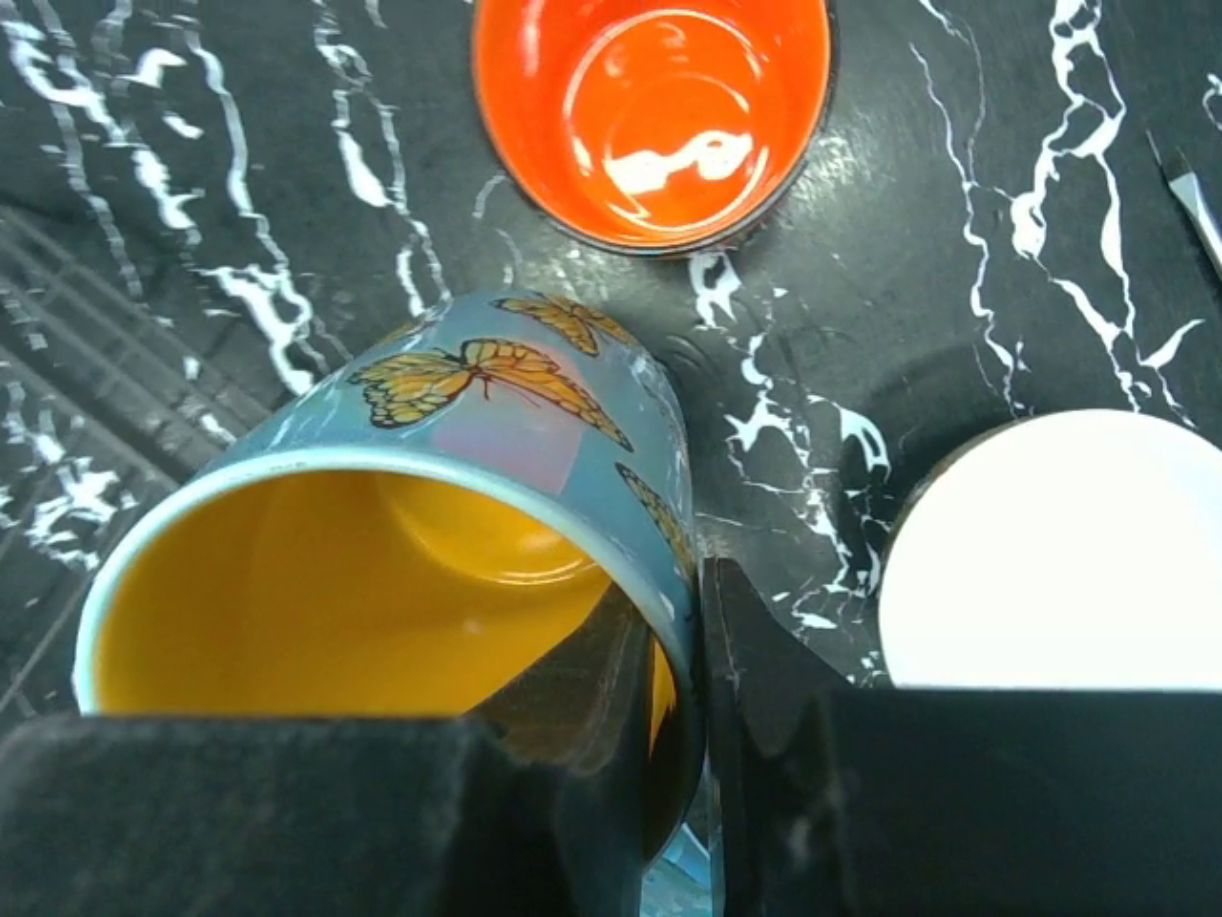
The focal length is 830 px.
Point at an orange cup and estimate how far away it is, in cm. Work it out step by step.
Position in the image: (579, 81)
Edge pixels: (487, 127), (818, 127)
Apparent size = 818 - 487 = 331 px
Real size ≈ 7.9 cm
Distance = focal length × real size / apparent size = 830 × 7.9 / 331 = 19.8 cm
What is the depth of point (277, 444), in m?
0.105
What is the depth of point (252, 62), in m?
0.276
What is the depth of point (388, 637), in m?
0.168
